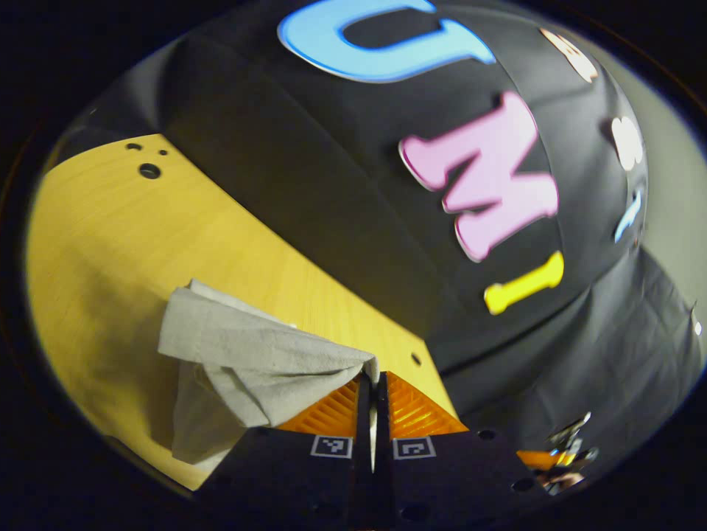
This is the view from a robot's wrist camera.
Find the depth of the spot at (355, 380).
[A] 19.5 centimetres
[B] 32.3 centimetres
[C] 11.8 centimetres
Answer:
C
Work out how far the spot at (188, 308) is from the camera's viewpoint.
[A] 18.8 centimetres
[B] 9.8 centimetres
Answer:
B
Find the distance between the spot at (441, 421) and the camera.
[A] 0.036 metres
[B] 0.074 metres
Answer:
B
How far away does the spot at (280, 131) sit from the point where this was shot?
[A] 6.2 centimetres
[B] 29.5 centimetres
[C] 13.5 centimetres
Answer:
B
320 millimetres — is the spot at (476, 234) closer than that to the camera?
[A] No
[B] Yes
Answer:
A
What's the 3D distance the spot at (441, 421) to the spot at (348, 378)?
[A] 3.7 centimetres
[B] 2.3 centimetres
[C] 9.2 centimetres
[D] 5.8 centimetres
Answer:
D
